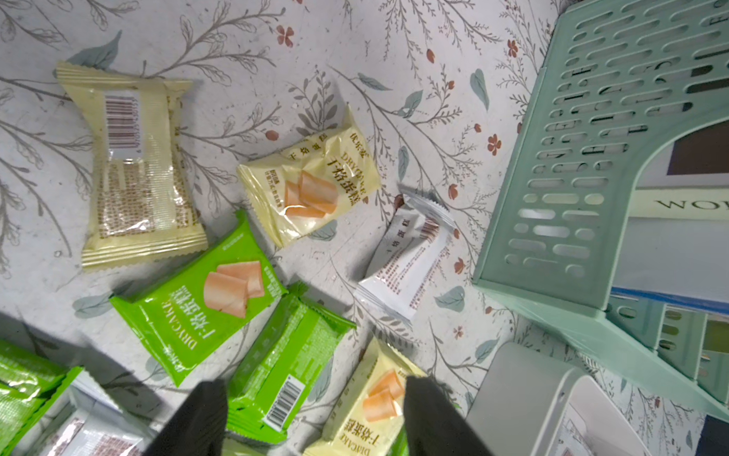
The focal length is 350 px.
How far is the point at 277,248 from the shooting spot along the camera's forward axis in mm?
205

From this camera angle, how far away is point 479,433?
302mm

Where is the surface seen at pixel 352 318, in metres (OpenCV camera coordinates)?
(-0.010, 0.056, 0.241)

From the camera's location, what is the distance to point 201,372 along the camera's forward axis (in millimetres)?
184

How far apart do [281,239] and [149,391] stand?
0.098 metres

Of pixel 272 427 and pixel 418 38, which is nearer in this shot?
pixel 272 427

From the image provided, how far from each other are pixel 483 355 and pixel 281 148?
0.778 feet

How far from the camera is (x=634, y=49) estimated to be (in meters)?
0.284

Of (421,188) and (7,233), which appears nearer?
(7,233)

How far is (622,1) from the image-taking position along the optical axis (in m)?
0.306

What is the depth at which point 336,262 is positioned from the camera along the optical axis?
0.230 m

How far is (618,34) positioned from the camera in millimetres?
300

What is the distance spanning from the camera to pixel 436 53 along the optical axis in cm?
26.5

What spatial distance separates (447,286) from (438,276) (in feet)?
0.045

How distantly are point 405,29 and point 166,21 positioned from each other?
160 mm

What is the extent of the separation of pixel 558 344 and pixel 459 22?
0.300 m

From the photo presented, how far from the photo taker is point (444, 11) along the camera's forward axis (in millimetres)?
266

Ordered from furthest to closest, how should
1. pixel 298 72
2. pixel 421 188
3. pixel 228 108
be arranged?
pixel 421 188, pixel 298 72, pixel 228 108

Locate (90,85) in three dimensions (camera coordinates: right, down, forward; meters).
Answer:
(-0.115, -0.056, 0.127)

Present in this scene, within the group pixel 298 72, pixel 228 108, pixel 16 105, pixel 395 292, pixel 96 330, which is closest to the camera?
pixel 16 105

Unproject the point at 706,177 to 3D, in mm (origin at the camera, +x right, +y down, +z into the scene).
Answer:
(188, -28, 227)

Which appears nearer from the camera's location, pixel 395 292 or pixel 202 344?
pixel 202 344

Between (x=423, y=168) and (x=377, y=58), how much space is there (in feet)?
0.266
